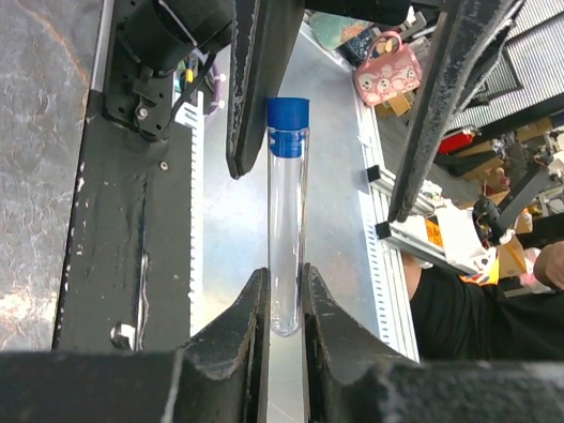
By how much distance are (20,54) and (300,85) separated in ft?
1.41

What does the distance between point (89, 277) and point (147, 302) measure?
0.05 meters

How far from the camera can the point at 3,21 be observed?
1.141 ft

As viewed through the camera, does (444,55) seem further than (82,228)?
No

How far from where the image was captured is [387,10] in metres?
0.15

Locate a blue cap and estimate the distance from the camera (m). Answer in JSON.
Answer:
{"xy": [287, 138], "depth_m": 0.122}

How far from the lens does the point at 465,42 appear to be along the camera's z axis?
0.10 metres

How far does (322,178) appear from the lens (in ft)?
2.15

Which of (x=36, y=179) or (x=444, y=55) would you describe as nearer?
(x=444, y=55)

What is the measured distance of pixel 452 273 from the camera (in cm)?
102.0

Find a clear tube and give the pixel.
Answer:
(285, 229)

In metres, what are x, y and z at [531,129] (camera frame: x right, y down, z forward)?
(2.514, -0.830, 4.157)

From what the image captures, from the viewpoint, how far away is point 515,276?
3.00 metres

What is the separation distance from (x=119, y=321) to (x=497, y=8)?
0.33 metres

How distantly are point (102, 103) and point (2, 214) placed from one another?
0.14 m

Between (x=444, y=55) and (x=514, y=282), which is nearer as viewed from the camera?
(x=444, y=55)

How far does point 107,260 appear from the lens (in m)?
0.35

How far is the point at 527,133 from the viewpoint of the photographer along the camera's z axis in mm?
4204

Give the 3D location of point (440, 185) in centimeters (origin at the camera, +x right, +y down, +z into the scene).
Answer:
(147.1, -23.7, 386.5)
